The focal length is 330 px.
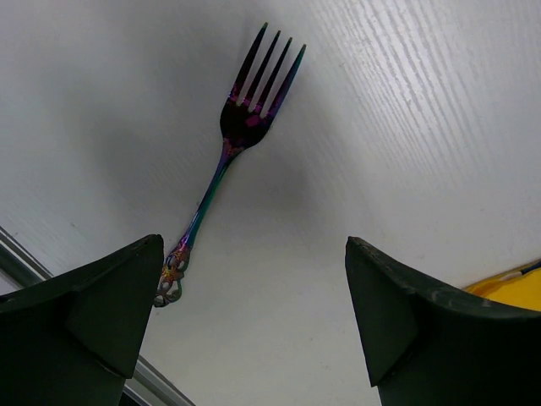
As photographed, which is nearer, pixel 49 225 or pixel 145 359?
pixel 49 225

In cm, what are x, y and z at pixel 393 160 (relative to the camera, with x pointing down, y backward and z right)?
(-2.5, -18.3, 7.1)

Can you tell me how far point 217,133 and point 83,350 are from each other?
128 millimetres

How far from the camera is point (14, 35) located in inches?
6.71

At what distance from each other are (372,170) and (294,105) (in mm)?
57

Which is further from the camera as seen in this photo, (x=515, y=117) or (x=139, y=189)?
(x=139, y=189)

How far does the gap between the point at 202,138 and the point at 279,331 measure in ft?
0.51

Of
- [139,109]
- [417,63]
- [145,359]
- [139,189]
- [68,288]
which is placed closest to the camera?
[68,288]

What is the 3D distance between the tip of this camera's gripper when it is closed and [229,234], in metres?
0.07

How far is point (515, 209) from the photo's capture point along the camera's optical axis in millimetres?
190

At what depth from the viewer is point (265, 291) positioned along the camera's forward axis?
0.774 feet

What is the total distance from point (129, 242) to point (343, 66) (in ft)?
0.57

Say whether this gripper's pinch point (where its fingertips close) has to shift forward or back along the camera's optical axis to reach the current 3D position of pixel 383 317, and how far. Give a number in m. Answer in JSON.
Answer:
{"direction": "back", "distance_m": 0.049}

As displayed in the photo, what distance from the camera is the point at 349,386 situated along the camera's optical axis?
0.28 meters

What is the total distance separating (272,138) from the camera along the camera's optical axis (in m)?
0.18

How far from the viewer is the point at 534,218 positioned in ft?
0.63

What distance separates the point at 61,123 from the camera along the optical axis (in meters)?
0.19

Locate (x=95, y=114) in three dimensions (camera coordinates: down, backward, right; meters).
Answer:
(-0.052, -0.186, -0.095)

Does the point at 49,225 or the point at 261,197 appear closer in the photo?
the point at 261,197

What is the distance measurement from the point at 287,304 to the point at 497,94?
178mm

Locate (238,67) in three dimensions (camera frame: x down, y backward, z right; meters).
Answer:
(-0.070, -0.168, -0.013)

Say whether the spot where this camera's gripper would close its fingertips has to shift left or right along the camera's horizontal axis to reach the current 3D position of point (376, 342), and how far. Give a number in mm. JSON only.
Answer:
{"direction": "right", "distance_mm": 42}

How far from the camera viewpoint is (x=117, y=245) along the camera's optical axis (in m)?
0.23

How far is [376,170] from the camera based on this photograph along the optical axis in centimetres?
18.7

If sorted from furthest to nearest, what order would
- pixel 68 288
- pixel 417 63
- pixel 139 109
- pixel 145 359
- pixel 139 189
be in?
pixel 145 359 > pixel 139 189 > pixel 139 109 > pixel 417 63 > pixel 68 288

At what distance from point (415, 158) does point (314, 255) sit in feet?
0.28

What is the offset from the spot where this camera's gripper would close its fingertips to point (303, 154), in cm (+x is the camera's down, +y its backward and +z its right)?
(-4.6, -3.7, 2.7)
